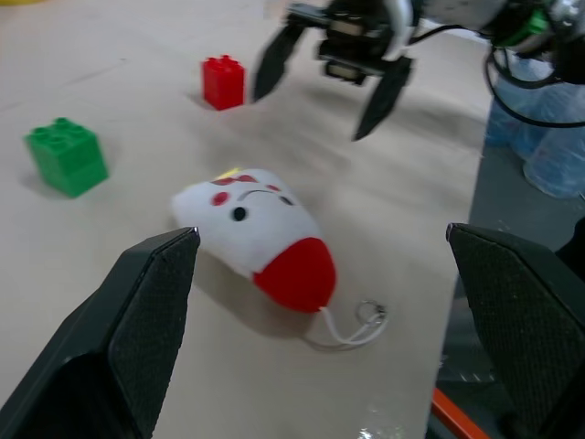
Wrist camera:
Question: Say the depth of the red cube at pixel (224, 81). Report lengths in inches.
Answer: About 13.1 inches.

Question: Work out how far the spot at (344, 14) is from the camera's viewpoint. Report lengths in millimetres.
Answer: Close to 248 millimetres.

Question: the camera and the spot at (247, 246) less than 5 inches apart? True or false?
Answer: False.

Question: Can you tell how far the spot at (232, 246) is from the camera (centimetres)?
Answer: Close to 18.9 centimetres.

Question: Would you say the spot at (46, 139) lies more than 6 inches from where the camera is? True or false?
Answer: True.

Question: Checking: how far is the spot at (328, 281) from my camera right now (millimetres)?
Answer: Somewhere near 190 millimetres.

